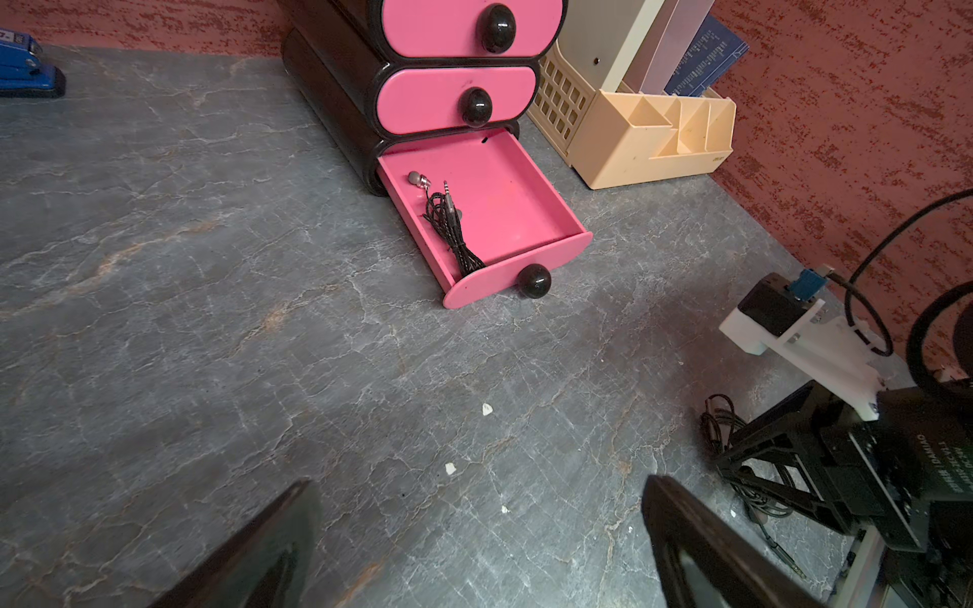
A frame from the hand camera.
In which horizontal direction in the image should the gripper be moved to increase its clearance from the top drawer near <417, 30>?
right

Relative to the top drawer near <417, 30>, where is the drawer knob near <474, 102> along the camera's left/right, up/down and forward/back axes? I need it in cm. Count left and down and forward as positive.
(-3.9, 1.6, 5.8)

